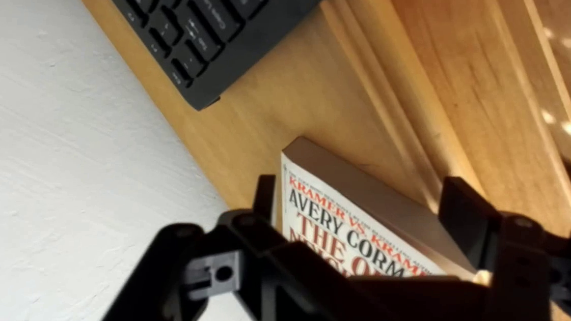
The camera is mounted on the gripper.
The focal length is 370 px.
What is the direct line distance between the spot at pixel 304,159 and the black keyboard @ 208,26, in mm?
Around 80 mm

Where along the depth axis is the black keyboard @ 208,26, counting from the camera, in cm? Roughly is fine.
Around 17 cm

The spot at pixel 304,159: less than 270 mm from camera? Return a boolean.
True

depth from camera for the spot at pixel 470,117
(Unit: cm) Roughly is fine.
Around 18 cm

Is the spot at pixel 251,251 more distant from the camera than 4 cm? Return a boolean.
True

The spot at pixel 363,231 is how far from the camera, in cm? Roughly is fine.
Around 18 cm

